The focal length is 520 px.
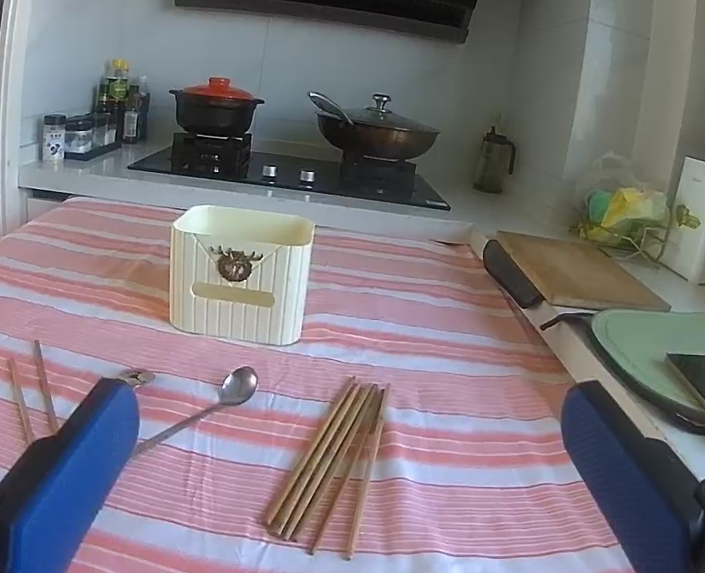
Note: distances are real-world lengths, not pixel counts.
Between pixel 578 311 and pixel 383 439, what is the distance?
0.35 meters

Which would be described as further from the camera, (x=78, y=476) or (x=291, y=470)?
(x=291, y=470)

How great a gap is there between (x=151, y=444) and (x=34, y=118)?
969 millimetres

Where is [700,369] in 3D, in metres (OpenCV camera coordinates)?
(0.388, 0.104, 0.476)

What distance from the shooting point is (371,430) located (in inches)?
18.78

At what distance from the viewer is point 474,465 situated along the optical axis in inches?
17.48

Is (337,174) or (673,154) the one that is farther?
(337,174)

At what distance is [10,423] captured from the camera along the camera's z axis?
1.215 ft

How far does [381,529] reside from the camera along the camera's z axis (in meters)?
0.36

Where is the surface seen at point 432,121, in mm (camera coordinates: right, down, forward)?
(251, -512, 1534)

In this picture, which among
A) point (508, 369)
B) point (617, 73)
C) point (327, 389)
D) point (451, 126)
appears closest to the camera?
point (327, 389)

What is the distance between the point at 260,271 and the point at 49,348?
25.5 cm

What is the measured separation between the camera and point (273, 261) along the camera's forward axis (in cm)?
55.8

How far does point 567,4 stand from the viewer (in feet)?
3.54

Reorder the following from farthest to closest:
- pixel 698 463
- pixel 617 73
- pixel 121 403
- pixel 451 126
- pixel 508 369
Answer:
pixel 451 126 → pixel 617 73 → pixel 508 369 → pixel 698 463 → pixel 121 403

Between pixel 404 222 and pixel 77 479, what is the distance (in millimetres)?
999

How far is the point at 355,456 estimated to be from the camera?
43.7 cm

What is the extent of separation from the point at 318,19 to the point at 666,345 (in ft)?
4.33

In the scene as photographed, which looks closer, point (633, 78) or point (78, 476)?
point (78, 476)

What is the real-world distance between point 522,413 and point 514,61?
4.222ft

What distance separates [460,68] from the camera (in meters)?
1.48

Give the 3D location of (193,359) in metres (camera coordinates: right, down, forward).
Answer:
(-0.172, 0.082, 0.539)

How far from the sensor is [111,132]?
124.7 centimetres
